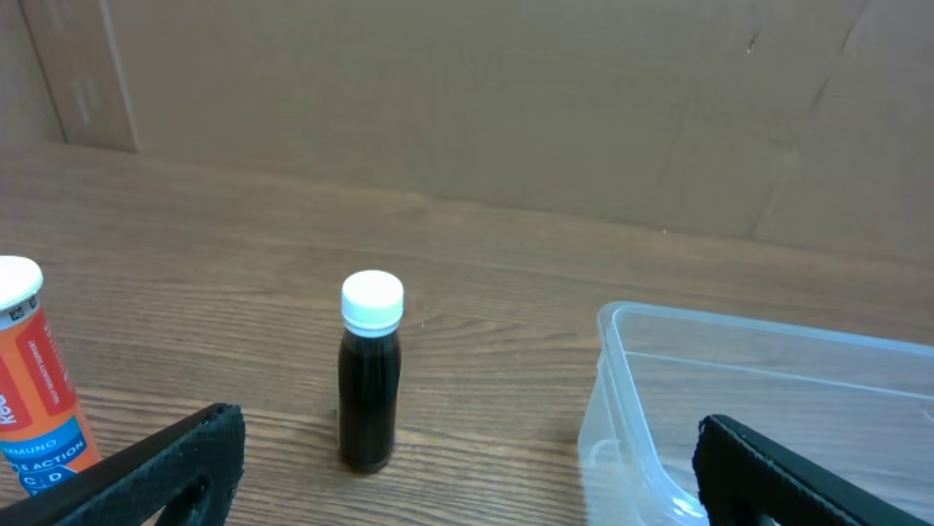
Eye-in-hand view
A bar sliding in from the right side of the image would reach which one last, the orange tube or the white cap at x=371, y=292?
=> The orange tube
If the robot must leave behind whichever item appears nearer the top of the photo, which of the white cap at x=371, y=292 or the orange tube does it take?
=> The orange tube
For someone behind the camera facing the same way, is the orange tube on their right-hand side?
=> No
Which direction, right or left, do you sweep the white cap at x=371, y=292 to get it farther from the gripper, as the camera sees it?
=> Left
